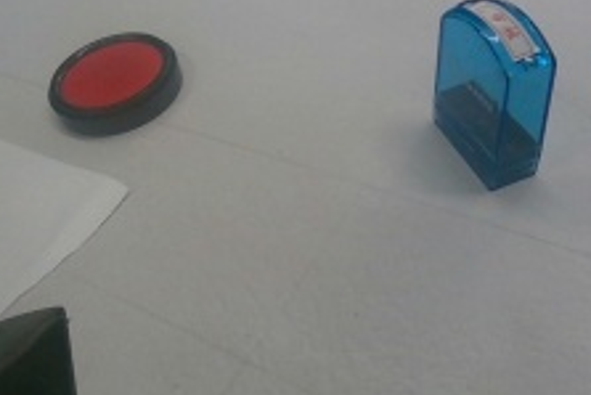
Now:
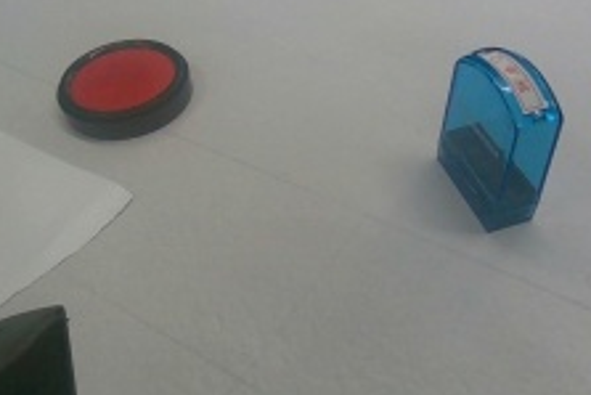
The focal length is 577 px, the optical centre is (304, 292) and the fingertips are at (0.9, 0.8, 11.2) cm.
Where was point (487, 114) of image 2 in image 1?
[477, 68]
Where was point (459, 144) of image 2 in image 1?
[454, 104]
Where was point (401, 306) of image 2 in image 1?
[406, 274]
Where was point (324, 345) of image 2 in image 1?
[329, 320]
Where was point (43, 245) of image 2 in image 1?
[44, 245]
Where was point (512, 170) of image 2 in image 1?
[509, 124]
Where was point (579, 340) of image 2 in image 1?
out of view
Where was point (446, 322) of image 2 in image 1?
[453, 286]
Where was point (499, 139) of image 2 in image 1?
[492, 92]
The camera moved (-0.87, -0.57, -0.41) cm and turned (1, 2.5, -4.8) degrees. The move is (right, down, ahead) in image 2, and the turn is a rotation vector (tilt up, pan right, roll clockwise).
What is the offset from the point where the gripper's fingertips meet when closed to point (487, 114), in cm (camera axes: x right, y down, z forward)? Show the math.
Same point in image 1: (477, 68)
Lens distortion: small
Corrected for the turn = (477, 68) rotated by (-1, -2.5, 4.8) degrees = (466, 96)
Shift in x = 466 − 487 = -21 px
Pixels from centre = 466 − 304 = 162 px
Depth = (focal length × move right − pixels from centre × move ahead) / shift = (577 × (-0.87) − 162 × (-0.41)) / (-21) = (-501.99 − (-66.42)) / (-21) = -435.57 / (-21) = 20.7 cm
Right of the camera = (x − centre x) × depth / focal length = (487 − 304) × 20.7 / 577 = 6.6 cm
Down from the camera = (y − centre y) × depth / focal length = (114 − 292) × 20.7 / 577 = -6.4 cm
Offset = (right, down, depth) − fingertips = (6.6, -6.4, 20.7) − (0.9, 0.8, 11.2) = (5.7, -7.2, 9.5) cm
Between the fingers? no
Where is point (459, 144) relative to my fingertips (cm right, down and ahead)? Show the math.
Same point in image 1: (454, 104)
Lens distortion: small
Corrected for the turn = (454, 104) rotated by (-1, -2.5, 4.8) degrees = (441, 129)
Shift in x = 441 − 459 = -18 px
Pixels from centre = 441 − 304 = 137 px
Depth = (focal length × move right − pixels from centre × move ahead) / shift = (577 × (-0.87) − 137 × (-0.41)) / (-18) = (-501.99 − (-56.17)) / (-18) = -445.82 / (-18) = 24.8 cm
Right of the camera = (x − centre x) × depth / focal length = (459 − 304) × 24.8 / 577 = 6.7 cm
Down from the camera = (y − centre y) × depth / focal length = (144 − 292) × 24.8 / 577 = -6.4 cm
Offset = (right, down, depth) − fingertips = (6.7, -6.4, 24.8) − (0.9, 0.8, 11.2) = (5.8, -7.2, 13.6) cm
Between the fingers? no
